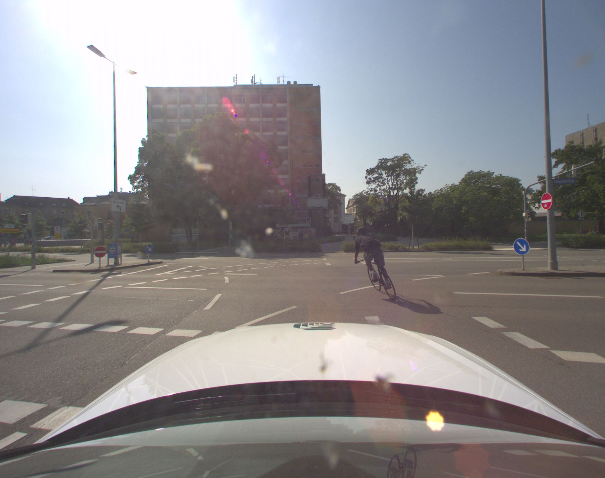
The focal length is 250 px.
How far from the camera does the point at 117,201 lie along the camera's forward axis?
15359 mm

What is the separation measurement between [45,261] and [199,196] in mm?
17664

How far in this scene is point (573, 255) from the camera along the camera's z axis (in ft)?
48.5

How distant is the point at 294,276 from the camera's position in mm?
9500

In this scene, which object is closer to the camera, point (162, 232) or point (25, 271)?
point (25, 271)

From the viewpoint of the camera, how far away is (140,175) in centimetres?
3439

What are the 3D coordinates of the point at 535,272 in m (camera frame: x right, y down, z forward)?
(7.83, 1.10, 8.30)

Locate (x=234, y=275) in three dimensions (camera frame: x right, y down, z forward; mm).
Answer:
(-2722, 1427, 10338)

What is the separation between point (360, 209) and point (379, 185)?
795 cm

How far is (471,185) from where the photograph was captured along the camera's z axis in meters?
25.6

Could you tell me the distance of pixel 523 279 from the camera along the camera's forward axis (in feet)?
24.8

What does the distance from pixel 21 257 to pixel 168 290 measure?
1881 cm

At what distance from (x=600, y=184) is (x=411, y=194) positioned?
23043 millimetres

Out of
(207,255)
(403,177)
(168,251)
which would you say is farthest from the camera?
(403,177)

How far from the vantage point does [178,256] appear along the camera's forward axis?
2216 centimetres

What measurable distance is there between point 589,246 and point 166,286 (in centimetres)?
2968

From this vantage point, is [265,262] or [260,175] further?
[260,175]

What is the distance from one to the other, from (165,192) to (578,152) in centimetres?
4968

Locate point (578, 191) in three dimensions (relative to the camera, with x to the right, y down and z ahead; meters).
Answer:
(33.33, -5.72, 29.22)

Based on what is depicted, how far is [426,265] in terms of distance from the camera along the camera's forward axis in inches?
466

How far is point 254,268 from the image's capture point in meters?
12.3

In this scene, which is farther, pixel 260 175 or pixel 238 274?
pixel 260 175

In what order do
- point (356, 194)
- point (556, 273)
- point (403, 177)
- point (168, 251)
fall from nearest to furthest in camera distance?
point (556, 273)
point (168, 251)
point (403, 177)
point (356, 194)
